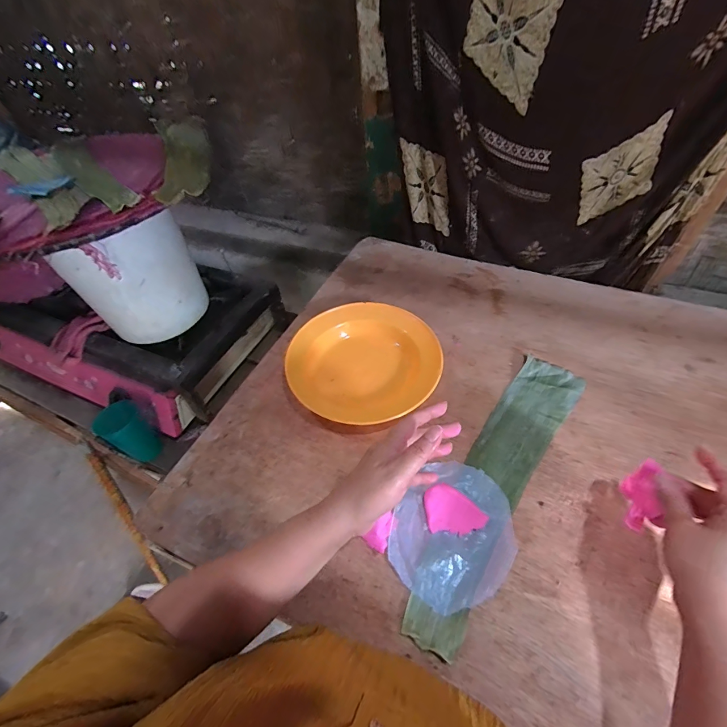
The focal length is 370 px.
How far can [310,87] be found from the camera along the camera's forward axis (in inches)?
29.41

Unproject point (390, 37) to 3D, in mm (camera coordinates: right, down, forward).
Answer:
(39, -476, 542)

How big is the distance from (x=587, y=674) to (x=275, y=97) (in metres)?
1.08

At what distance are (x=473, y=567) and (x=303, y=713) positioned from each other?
0.22m

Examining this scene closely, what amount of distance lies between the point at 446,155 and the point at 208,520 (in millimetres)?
643

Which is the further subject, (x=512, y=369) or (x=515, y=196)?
(x=515, y=196)

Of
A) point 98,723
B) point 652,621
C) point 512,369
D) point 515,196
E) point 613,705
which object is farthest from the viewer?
point 515,196

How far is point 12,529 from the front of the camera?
1464 millimetres

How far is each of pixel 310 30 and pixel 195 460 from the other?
0.77 meters

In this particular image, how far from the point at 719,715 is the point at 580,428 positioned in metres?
0.28

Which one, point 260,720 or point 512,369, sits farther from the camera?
point 512,369

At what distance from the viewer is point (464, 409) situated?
507 millimetres

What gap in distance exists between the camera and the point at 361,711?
24.2cm

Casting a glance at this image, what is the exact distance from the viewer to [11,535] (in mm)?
1454

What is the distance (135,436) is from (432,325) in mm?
601

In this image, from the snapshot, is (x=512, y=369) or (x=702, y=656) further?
(x=512, y=369)

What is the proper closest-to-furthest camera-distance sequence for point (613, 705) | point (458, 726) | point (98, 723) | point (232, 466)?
point (98, 723), point (458, 726), point (613, 705), point (232, 466)

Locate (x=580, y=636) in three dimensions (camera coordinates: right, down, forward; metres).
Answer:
(0.205, 0.258, 0.350)

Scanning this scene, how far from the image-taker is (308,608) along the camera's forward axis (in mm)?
372

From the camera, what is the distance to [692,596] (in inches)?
10.85

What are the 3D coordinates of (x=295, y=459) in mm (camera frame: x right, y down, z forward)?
(-88, 123, 476)

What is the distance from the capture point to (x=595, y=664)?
1.100 feet

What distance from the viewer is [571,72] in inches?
18.99
